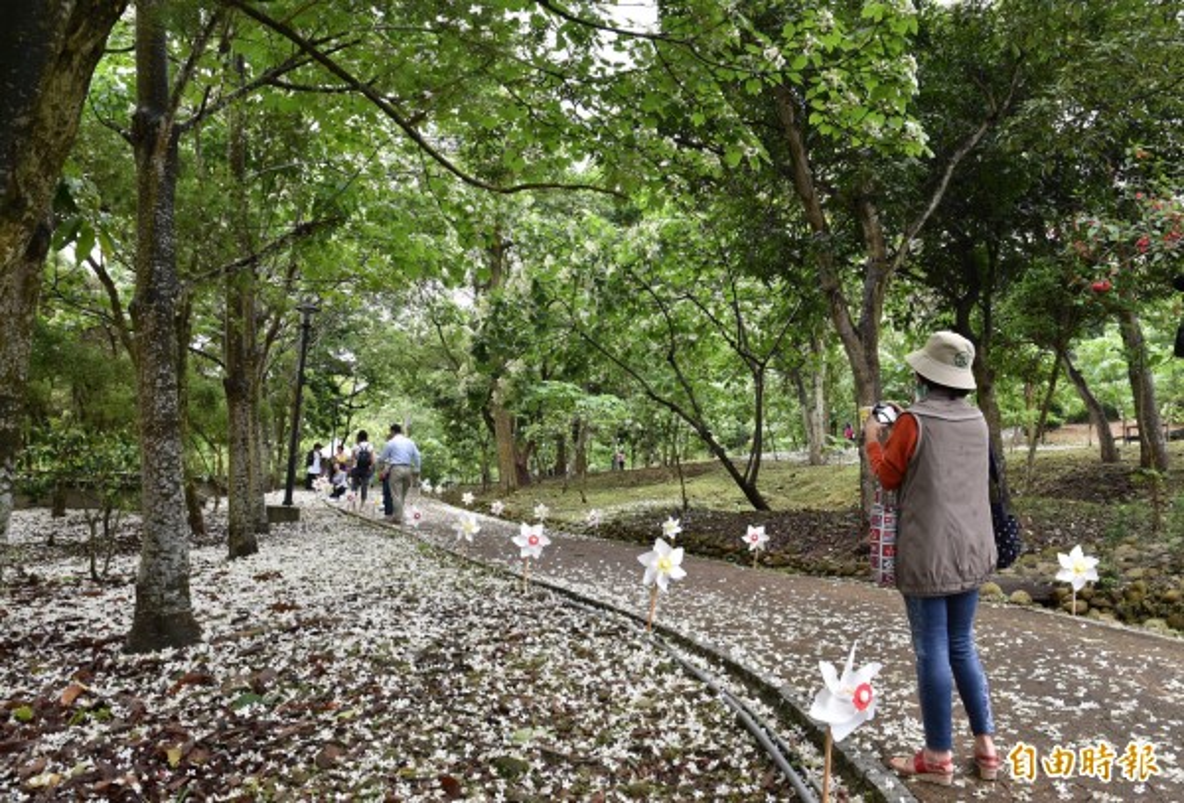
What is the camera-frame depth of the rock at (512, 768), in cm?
325.2
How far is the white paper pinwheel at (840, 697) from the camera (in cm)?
240.0
